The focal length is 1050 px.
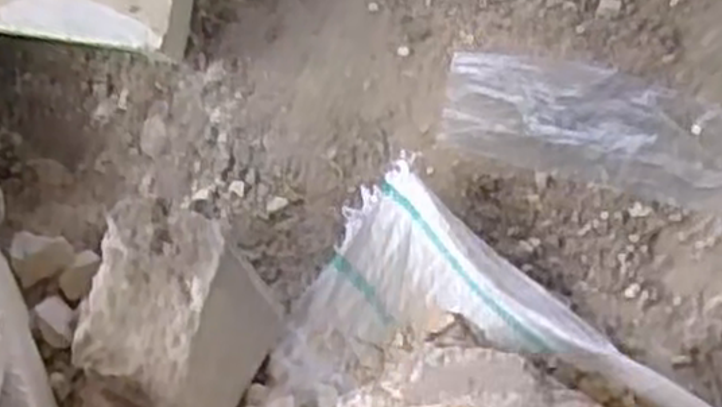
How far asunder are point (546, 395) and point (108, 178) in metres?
0.341

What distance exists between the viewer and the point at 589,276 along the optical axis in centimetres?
70.7

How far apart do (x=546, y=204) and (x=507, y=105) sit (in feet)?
0.246

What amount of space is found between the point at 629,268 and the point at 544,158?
0.318 ft

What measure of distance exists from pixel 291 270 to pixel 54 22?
0.233 m

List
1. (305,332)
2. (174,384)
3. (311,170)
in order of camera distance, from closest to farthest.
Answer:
(174,384) < (305,332) < (311,170)

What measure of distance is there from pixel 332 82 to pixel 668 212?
0.257 meters

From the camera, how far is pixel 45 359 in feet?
2.178

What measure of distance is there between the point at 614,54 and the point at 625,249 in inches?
5.88

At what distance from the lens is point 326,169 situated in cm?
74.6

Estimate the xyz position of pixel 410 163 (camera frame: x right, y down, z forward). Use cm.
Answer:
(3.1, -2.5, 66.6)

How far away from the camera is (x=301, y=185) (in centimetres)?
73.7

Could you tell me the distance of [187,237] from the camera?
609 millimetres

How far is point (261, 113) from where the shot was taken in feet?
2.516

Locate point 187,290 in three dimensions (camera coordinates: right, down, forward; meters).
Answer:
(-0.099, 0.050, 0.601)

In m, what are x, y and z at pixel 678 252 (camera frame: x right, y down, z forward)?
(0.215, 0.034, 0.722)

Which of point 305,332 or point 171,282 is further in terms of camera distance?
point 305,332

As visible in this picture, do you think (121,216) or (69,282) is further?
(69,282)

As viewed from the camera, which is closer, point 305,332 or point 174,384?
point 174,384

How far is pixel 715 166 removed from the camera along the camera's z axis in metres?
0.746

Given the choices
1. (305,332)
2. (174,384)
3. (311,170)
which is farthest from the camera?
(311,170)

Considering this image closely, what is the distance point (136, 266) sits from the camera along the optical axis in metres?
0.598

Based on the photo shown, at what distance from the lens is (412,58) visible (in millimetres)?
790
